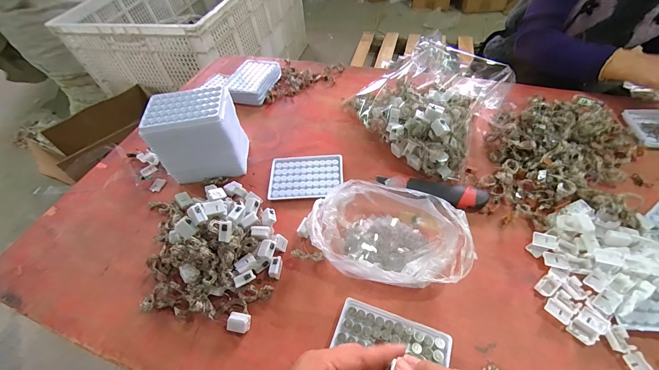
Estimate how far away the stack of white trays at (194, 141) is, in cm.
51.0
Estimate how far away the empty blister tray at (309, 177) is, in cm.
51.4
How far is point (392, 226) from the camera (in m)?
0.37
